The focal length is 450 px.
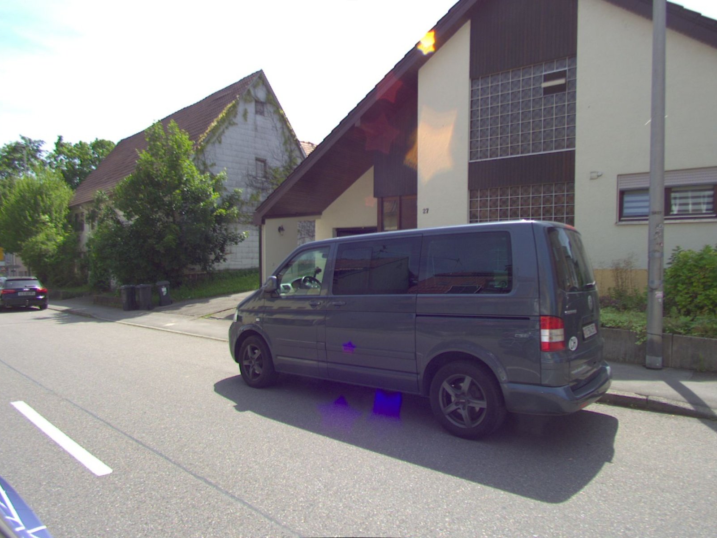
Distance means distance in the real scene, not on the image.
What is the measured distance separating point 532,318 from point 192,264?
17704 mm

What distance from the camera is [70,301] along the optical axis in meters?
23.6

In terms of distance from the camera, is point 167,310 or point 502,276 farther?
point 167,310

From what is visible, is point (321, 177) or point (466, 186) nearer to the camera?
point (466, 186)

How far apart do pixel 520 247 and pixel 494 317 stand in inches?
24.3

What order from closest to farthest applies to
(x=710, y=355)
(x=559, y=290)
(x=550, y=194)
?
(x=559, y=290)
(x=710, y=355)
(x=550, y=194)

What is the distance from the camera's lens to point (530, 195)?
34.4 feet

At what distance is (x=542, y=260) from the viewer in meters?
3.68

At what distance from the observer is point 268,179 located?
22.9 m

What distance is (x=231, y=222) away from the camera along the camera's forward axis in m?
21.3

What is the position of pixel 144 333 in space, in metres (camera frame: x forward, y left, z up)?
(11.61, 5.56, -1.64)

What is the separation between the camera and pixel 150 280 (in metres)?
18.7

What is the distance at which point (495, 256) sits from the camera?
3.89 metres

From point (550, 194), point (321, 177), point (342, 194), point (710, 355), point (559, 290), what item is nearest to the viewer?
point (559, 290)

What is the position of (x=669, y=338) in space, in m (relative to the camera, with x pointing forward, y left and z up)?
(5.97, -4.13, -0.90)

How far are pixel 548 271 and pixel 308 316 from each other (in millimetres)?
2663

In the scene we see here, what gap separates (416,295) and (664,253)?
3761 mm

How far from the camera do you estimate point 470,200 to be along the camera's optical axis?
37.3 ft

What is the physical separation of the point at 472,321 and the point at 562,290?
0.77m

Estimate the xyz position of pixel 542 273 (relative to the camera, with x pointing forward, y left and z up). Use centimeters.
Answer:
(368, -151, -4)

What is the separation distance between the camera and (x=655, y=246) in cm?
587

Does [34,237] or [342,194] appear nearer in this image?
[342,194]

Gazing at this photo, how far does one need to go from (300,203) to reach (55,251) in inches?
731
